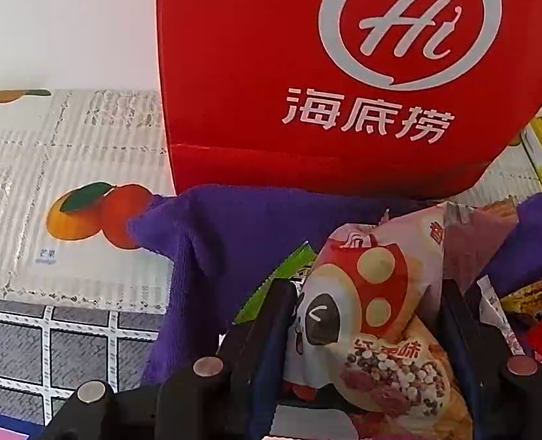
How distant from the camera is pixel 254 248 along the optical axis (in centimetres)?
24.2

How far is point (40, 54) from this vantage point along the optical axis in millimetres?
278

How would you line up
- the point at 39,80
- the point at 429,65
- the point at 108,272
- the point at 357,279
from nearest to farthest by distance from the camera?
1. the point at 357,279
2. the point at 429,65
3. the point at 108,272
4. the point at 39,80

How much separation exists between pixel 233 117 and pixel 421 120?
104 mm

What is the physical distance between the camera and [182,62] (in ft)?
0.583

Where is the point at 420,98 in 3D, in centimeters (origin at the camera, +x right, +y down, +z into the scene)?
(7.7, -6.4, 19.2)

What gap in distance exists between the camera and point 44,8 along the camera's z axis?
243 mm

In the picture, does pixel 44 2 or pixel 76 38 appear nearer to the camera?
pixel 44 2

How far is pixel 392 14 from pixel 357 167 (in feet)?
0.366

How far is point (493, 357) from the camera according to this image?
72 millimetres

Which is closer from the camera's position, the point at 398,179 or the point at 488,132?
the point at 488,132

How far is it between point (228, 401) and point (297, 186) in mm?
193

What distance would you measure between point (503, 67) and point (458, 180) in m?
0.110

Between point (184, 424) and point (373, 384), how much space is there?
0.043 meters

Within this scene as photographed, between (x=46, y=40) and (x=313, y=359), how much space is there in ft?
1.039

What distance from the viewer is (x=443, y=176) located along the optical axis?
25.6cm

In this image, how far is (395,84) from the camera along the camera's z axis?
185 mm

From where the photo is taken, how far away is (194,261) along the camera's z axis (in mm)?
216

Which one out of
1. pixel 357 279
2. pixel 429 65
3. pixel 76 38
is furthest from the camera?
pixel 76 38

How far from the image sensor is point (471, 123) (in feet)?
0.680

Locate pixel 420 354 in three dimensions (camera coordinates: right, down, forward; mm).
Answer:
(32, 31, 83)

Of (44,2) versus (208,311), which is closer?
(208,311)

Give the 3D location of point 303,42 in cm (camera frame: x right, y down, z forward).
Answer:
(1.2, -7.8, 16.6)
